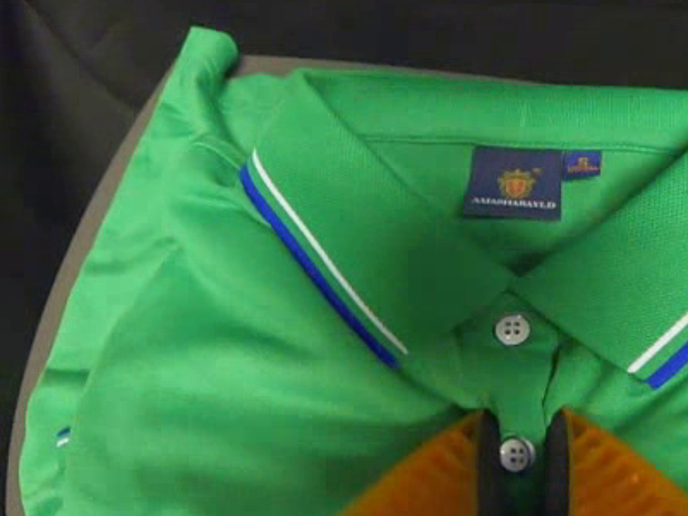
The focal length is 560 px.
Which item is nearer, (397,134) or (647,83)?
(397,134)

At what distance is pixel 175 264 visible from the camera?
0.658 feet

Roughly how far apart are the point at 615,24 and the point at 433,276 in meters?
0.628

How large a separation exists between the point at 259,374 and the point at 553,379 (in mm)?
87

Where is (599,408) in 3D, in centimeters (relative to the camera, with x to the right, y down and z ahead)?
(6.5, 4.9, 13.6)

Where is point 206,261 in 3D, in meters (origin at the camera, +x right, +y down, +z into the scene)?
(-0.048, 0.002, 0.191)

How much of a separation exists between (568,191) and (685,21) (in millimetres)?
593

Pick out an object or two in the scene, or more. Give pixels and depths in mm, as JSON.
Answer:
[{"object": "folded green polo shirt", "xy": [210, 371], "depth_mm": 174}]

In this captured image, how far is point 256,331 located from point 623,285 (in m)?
0.112

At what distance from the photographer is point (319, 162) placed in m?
0.178

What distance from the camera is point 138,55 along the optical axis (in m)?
0.932

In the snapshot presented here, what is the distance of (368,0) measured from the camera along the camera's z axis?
2.265ft

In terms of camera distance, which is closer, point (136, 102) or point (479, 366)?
point (479, 366)

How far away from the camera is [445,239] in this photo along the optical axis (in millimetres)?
158

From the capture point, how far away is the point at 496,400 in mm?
143

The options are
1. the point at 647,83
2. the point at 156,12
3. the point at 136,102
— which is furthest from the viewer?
the point at 136,102

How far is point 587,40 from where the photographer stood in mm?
634

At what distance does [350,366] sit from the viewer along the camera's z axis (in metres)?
0.164
